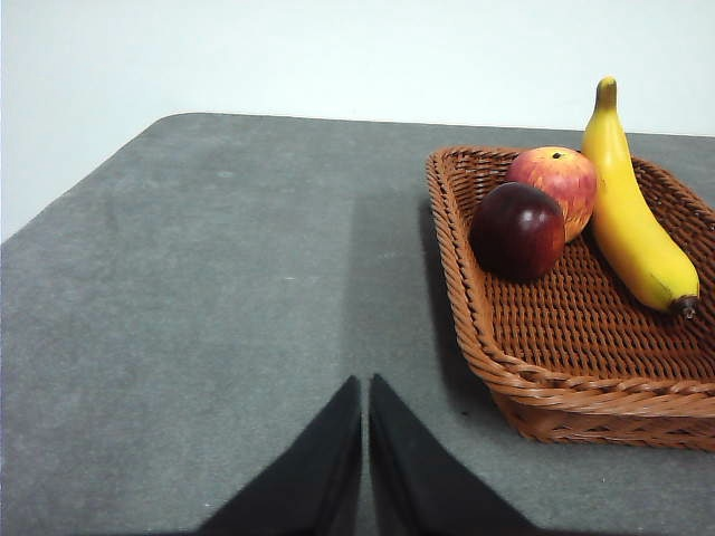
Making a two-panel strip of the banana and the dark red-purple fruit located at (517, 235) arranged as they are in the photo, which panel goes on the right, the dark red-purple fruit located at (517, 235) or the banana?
The banana
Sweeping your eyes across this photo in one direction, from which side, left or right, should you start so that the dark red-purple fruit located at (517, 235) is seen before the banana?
Left
